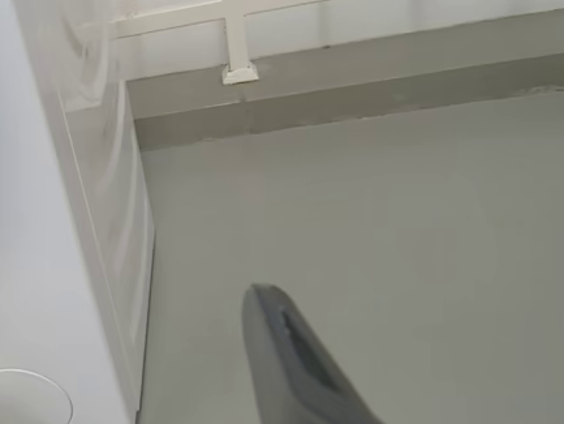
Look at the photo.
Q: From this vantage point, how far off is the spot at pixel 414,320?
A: 0.792 meters
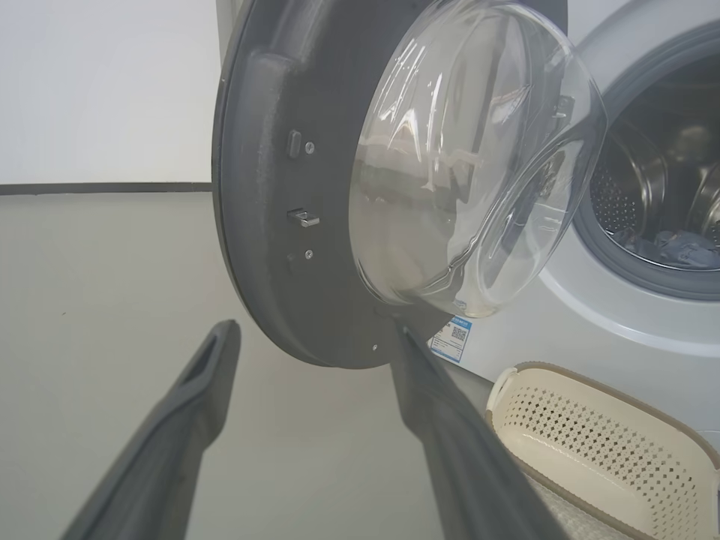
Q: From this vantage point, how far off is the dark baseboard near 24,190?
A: 1.276 meters
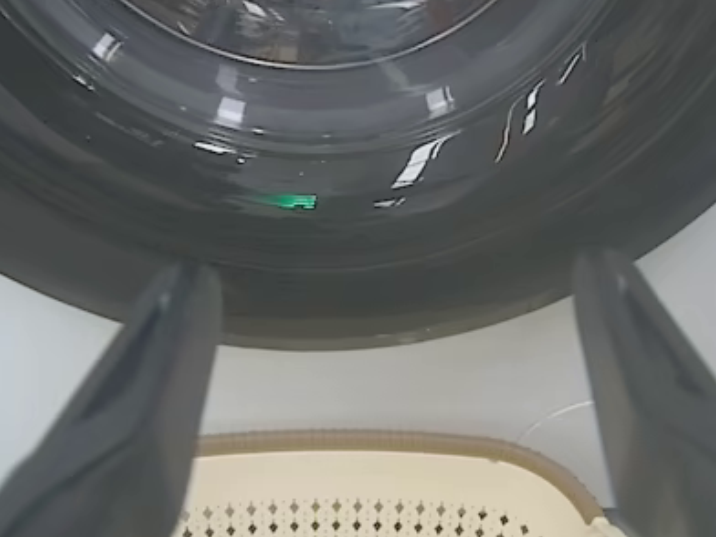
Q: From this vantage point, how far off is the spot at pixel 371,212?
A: 0.412 meters
